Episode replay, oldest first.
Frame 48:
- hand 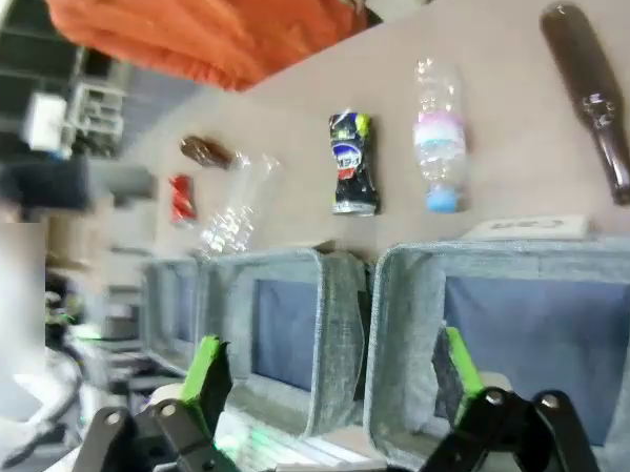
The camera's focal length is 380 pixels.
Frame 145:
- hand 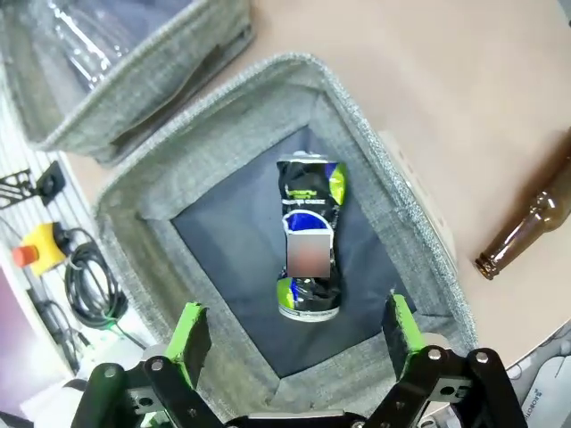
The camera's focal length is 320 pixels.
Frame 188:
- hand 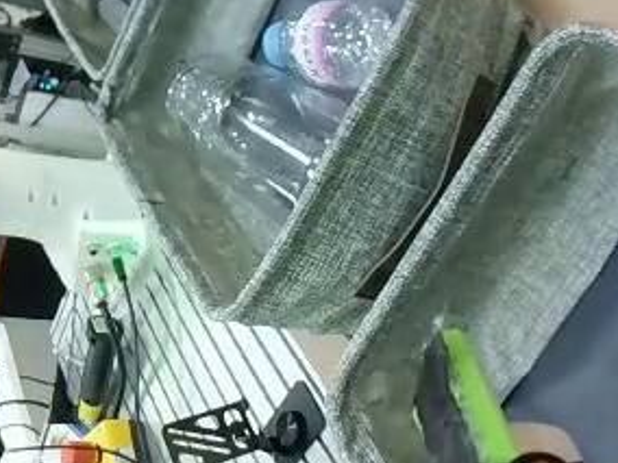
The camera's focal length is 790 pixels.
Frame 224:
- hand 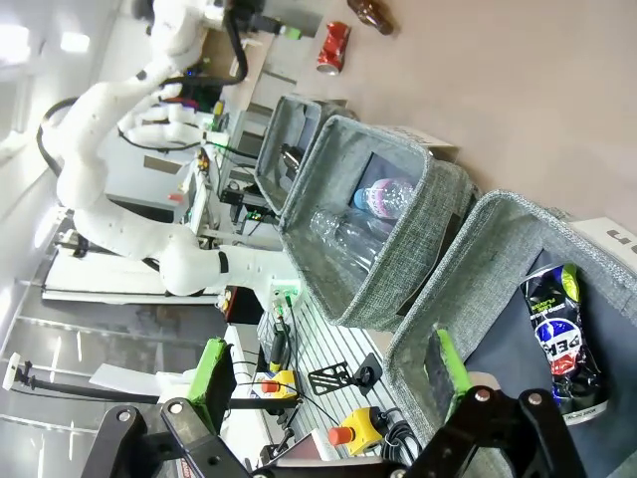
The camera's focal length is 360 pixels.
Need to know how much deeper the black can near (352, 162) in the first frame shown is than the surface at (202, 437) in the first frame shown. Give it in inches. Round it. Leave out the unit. 14
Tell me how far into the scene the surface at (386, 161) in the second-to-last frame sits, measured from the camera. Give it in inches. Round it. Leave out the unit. 15
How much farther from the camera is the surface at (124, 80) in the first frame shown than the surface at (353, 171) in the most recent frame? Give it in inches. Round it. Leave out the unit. 166
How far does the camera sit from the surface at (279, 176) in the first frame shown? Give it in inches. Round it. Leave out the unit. 25
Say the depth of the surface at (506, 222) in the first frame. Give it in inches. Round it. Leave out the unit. 13
